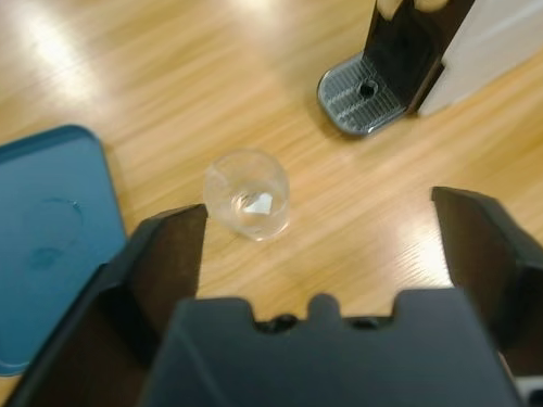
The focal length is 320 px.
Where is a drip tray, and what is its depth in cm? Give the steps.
Pixel: (354, 94)
Endpoints: (333, 68), (379, 128)
Apparent span = sqrt((379 - 333)^2 + (128 - 68)^2) = 76 px
True span ≈ 8.4 cm
Depth = focal length * true span / apparent span = 320 * 8.4 / 76 = 35.4 cm
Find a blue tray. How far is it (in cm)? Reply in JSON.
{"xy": [40, 219], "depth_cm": 33.9}
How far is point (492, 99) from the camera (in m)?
0.383
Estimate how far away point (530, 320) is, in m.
0.078
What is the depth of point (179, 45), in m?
0.381
